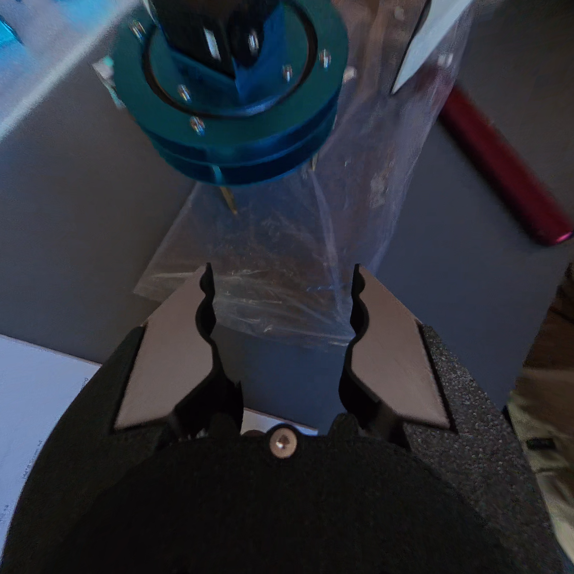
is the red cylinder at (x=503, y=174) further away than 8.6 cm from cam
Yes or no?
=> yes
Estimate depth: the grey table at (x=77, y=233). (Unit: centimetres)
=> 18.5
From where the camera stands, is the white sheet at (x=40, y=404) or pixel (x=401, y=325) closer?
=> pixel (x=401, y=325)
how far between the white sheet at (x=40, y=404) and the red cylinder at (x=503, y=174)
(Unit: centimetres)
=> 35.3
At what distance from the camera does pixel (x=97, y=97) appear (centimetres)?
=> 21.2
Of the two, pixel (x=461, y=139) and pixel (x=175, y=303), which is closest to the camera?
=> pixel (x=175, y=303)
